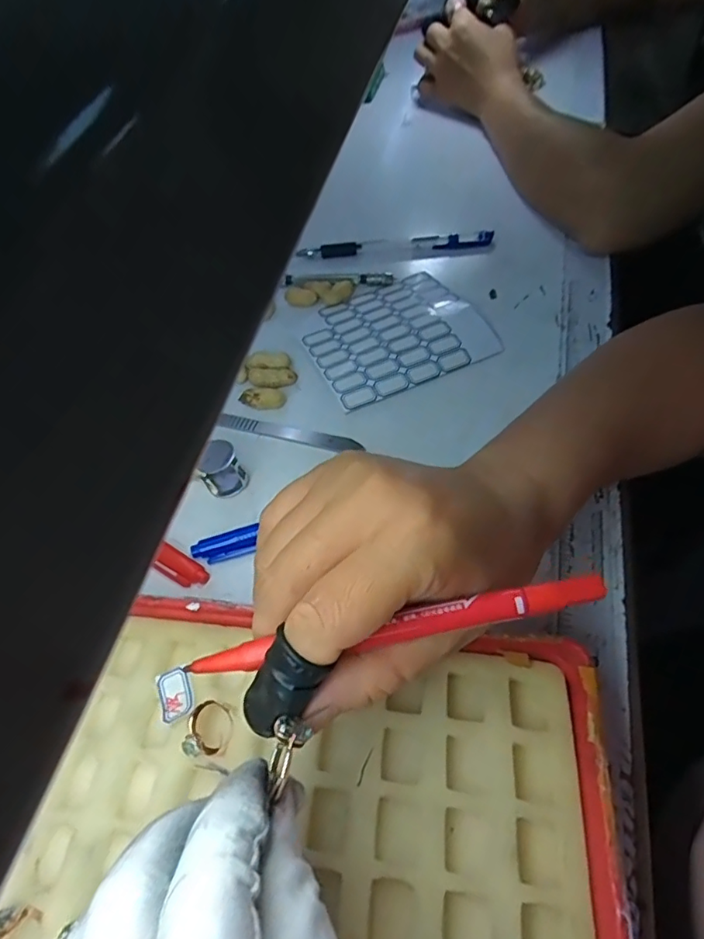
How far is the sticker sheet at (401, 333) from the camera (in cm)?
38.0
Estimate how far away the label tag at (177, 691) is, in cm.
22.9
